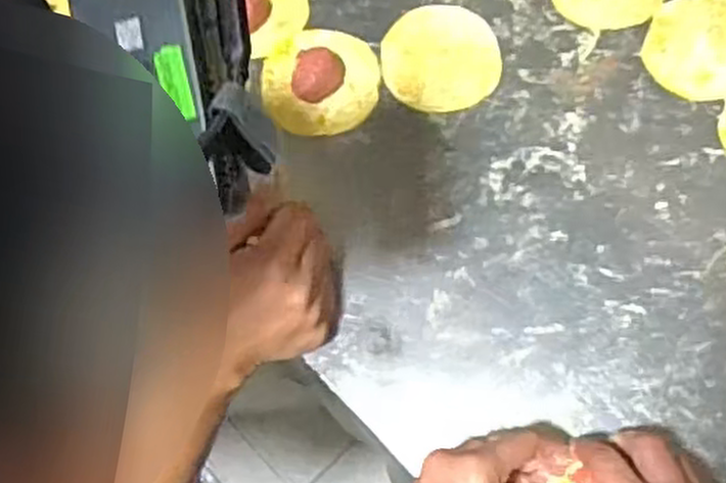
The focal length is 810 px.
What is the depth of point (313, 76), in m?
0.558
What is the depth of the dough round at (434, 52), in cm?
57.8
